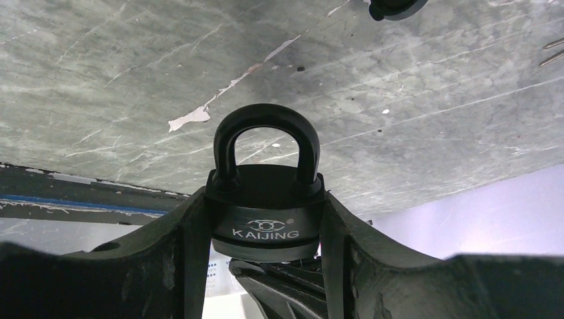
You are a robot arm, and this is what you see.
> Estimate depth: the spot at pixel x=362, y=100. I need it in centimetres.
Around 21 centimetres.
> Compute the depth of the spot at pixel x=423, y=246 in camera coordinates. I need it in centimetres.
It's about 67 centimetres away.
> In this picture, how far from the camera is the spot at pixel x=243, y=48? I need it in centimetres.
Roughly 15 centimetres from the viewpoint.
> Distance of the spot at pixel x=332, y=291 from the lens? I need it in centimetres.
It's roughly 11 centimetres from the lens.
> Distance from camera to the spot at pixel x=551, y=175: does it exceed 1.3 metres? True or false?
False.
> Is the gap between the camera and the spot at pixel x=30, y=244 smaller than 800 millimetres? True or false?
True.
